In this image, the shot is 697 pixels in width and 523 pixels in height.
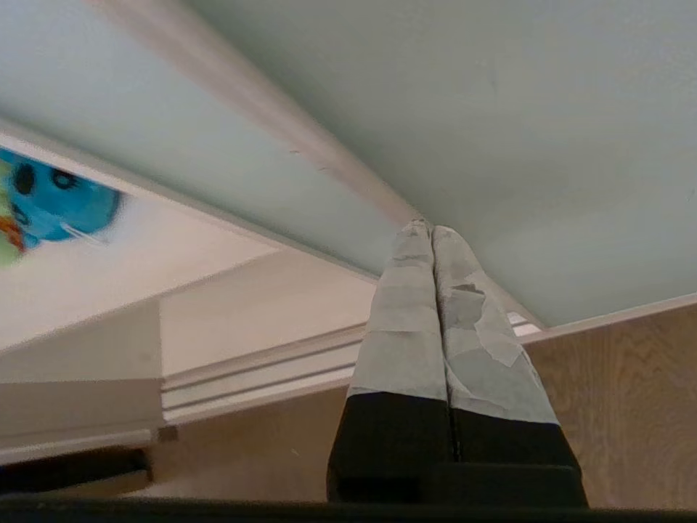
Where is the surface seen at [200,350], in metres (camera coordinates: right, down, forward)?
(-0.337, 0.204, 1.097)

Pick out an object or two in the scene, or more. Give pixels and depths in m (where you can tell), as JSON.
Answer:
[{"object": "door", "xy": [571, 146]}, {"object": "blue plush", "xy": [59, 203], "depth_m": 0.533}]

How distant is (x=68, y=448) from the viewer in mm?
992

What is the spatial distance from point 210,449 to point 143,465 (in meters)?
0.208

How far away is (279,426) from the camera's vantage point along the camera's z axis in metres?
1.060

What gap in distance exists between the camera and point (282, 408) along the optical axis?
106.9 centimetres

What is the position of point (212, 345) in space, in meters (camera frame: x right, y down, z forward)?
(-0.308, 0.191, 1.087)

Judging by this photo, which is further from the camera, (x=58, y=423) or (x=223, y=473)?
(x=223, y=473)

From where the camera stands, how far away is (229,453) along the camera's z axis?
1.101 m

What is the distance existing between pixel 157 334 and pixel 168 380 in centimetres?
11.3

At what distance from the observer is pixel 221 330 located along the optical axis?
1086 millimetres

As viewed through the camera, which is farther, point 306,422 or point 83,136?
point 306,422

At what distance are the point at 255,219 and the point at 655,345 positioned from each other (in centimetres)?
82.7

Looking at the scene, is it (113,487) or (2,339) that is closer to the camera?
(2,339)

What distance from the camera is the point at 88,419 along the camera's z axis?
37.54 inches

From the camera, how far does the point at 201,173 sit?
20.9cm

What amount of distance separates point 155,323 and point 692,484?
3.721 ft

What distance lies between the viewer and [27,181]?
0.535 metres
